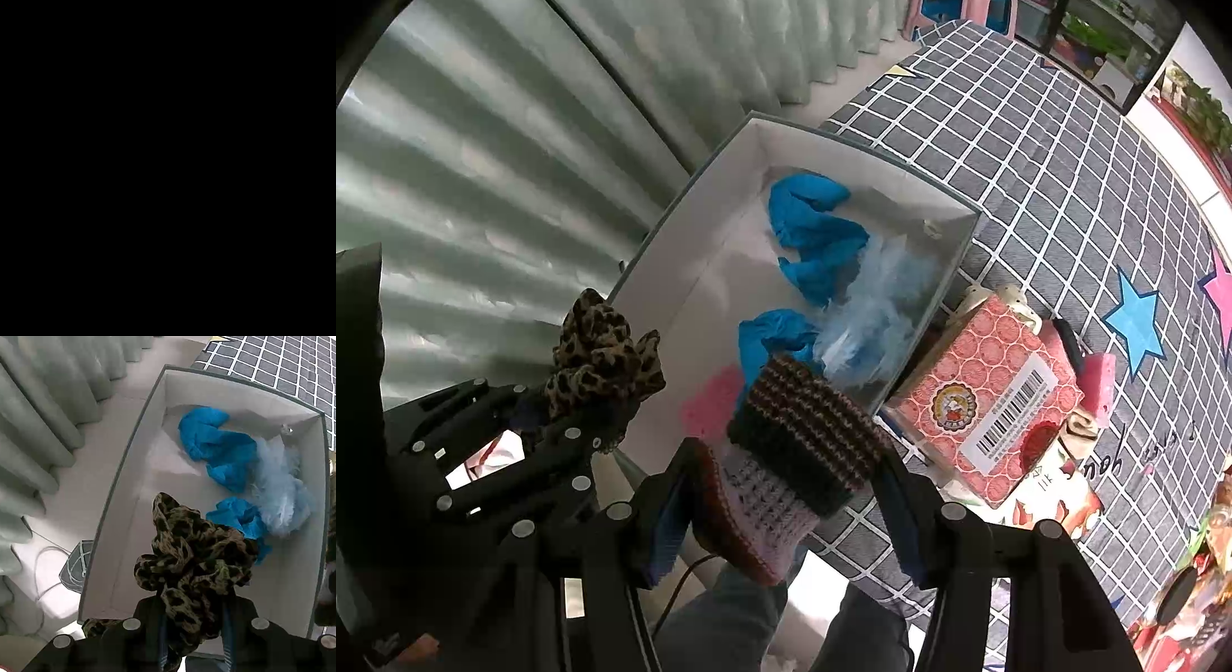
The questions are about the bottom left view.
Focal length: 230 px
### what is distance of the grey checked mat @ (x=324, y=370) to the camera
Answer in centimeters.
36.4cm from the camera.

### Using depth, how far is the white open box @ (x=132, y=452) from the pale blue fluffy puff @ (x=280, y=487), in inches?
Approximately 6.0in.

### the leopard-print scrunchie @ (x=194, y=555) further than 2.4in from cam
Yes.

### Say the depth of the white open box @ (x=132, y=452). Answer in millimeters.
215mm.

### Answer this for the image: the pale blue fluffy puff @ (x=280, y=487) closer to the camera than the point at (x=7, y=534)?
Yes.

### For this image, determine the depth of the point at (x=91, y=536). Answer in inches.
About 32.8in.

